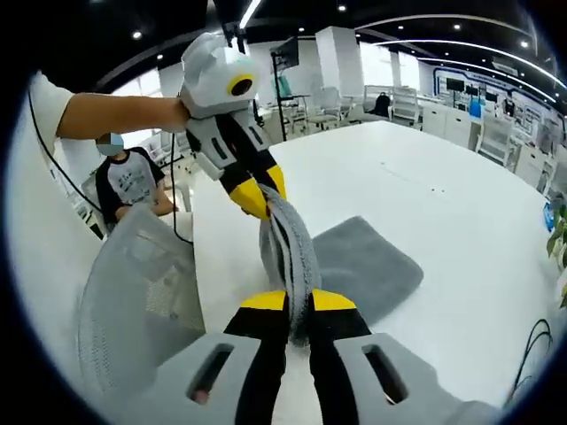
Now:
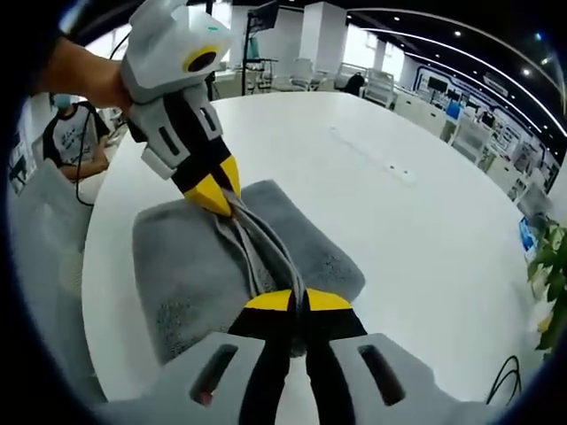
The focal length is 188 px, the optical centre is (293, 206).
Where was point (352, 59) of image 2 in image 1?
[372, 79]
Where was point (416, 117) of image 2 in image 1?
[444, 126]
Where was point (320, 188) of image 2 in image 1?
[387, 213]
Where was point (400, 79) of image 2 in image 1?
[420, 87]
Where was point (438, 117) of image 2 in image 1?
[463, 121]
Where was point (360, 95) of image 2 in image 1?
[389, 115]
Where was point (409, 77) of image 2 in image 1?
[428, 83]
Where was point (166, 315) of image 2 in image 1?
hidden
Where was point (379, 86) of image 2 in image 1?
[404, 101]
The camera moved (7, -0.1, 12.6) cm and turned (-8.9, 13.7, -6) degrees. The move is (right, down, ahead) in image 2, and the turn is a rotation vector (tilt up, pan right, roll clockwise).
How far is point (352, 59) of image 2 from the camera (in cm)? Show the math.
Match in image 1: (372, 79)
Lens distortion: too large to triangulate
Estimated depth ≈ 394.8 cm
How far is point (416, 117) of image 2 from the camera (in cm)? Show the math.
Match in image 1: (444, 126)
Lens distortion: too large to triangulate
Estimated depth ≈ 188.1 cm
